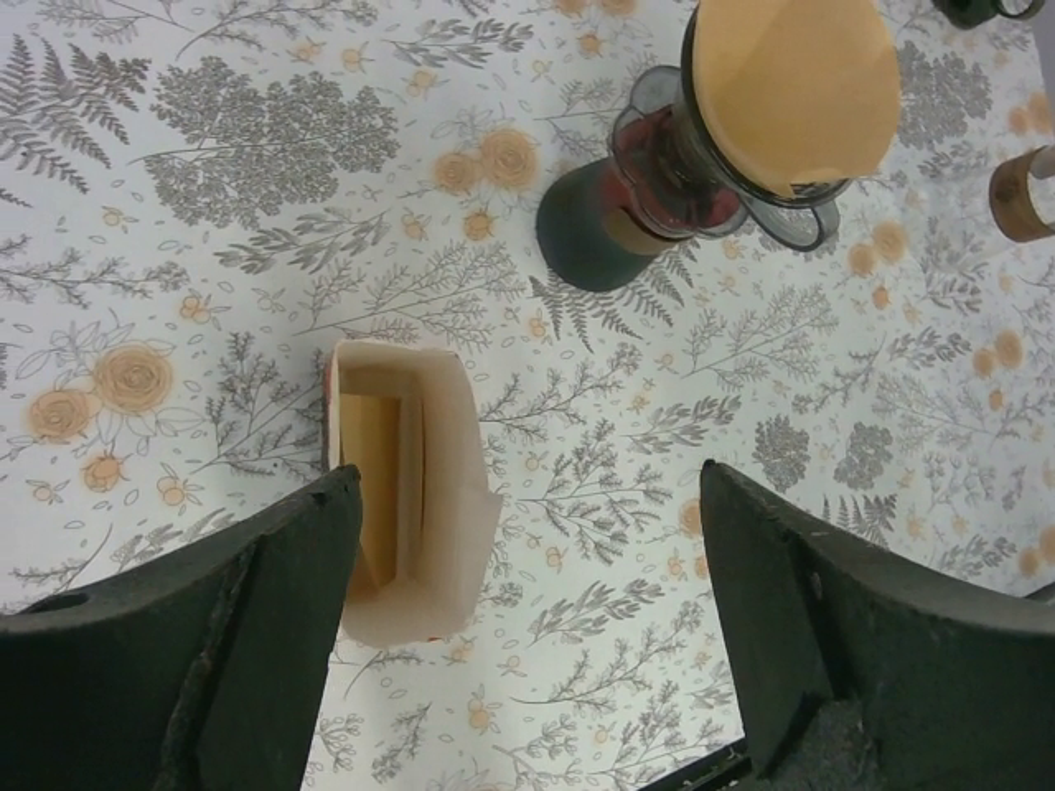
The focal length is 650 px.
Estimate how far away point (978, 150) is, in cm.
63.9
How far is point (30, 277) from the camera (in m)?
0.354
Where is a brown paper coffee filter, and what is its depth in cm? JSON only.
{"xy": [797, 81], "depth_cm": 26.8}
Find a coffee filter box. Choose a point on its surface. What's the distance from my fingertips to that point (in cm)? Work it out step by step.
Where the fingertips would meet: pixel (528, 483), depth ~ 14.9 cm
Coffee filter box: pixel (401, 407), depth ~ 41.9 cm
Ahead = object depth - fingertip depth = 41.9 - 14.9 = 27.0 cm
Right of the fingertips ~ -8.6 cm
Down from the fingertips ~ -1.3 cm
Straight-line distance = sqrt(ahead**2 + right**2 + down**2) = sqrt(27.0**2 + (-8.6)**2 + (-1.3)**2) = 28.4 cm
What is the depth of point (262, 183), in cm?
40.0
